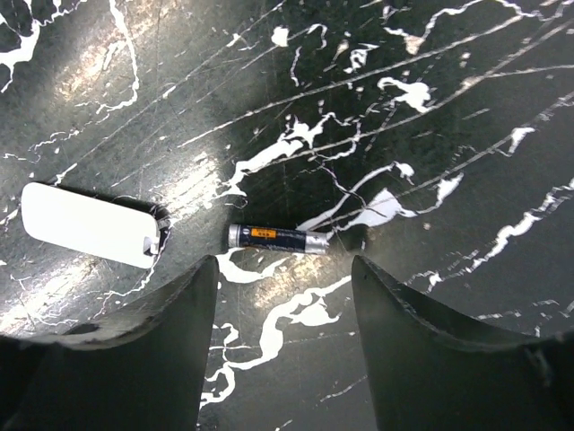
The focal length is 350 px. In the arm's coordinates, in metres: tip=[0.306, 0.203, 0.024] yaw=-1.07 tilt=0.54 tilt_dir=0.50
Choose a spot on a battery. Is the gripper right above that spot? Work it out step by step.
Battery: pixel (272, 238)
Spot straight below the gripper: (286, 252)
Error right in the image ≈ -0.005 m
Error up in the image ≈ 0.011 m
Image right, in the arm's axes = (cos(yaw), sin(yaw)) = (cos(-1.07), sin(-1.07)) = (0.480, -0.877)
Image up, in the arm's axes = (-sin(yaw), cos(yaw)) = (0.877, 0.480)
Move = error right × image right + error up × image up = -0.005 × (0.480, -0.877) + 0.011 × (0.877, 0.480) = (0.007, 0.010) m
New position = tip + move = (0.306, 0.203) + (0.007, 0.010) = (0.313, 0.213) m
Length of the move = √(0.007² + 0.010²) = 0.012 m
Lined up (within 0.02 m)? 0.012 < 0.02, so yes
